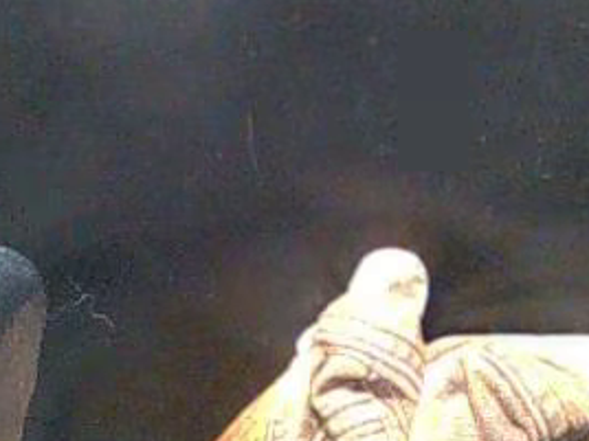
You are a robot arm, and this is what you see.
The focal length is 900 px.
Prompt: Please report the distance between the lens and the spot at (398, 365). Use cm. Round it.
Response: Approximately 27 cm.

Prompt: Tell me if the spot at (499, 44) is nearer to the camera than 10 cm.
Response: No.

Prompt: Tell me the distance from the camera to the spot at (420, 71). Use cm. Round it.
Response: Approximately 23 cm.

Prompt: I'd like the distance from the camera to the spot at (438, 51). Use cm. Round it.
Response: Approximately 22 cm.

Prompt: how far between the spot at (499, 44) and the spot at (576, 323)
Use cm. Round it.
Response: Approximately 11 cm.

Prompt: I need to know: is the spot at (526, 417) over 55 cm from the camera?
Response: No.

